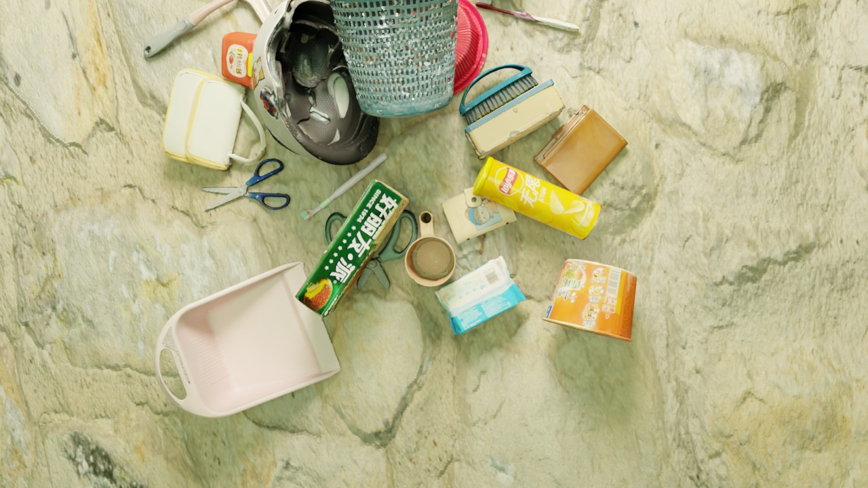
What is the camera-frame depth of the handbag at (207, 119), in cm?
111.1
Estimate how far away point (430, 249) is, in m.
1.03
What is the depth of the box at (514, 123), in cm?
106.2
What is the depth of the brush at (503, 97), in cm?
107.7
